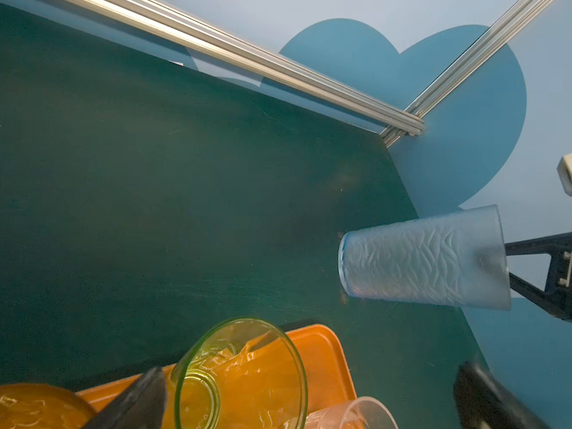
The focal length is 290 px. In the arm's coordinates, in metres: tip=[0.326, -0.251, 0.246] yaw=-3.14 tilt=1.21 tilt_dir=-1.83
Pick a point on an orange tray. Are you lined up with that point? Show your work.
Orange tray: at (317, 344)
Going straight down, the gripper lands at: (149, 425)
Error right in the image ≈ 0.175 m
Error up in the image ≈ 0.086 m
Image right, in the arm's axes = (cos(yaw), sin(yaw)) = (cos(-3.14), sin(-3.14)) = (-1.000, -0.002)
Image up, in the arm's axes = (-sin(yaw), cos(yaw)) = (0.002, -1.000)
Move = error right × image right + error up × image up = 0.175 × (-1.000, -0.002) + 0.086 × (0.002, -1.000) = (-0.175, -0.086) m
New position = tip + move = (0.326, -0.251) + (-0.175, -0.086) = (0.151, -0.337) m
Distance to move = √((-0.175)² + (-0.086)²) = 0.195 m
Lined up (within 0.02 m)? 0.195 ≥ 0.02, so no
